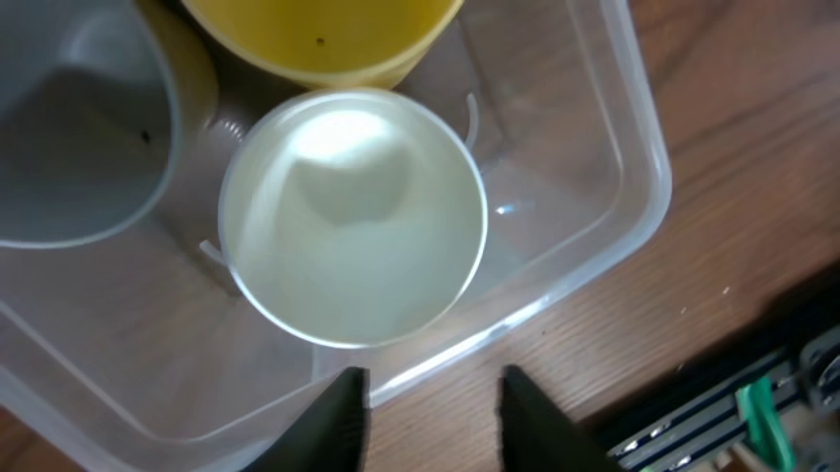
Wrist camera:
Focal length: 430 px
> Quick check: the white bowl at (355, 201) wider than 30 millimetres? Answer yes or no.
Yes
> Work out how far the white bowl at (355, 201) is from the camera's viewpoint. No need to be exact. Say it as you would aloud.
One hundred thirty millimetres
> How far off is the container at (155, 378) from the white bowl at (355, 201)? No need to be exact. Say it as you would aloud.
One hundred sixty-nine millimetres
> Range to the container at (155, 378)? No need to be exact. Say it as you would aloud.
Two hundred eighteen millimetres
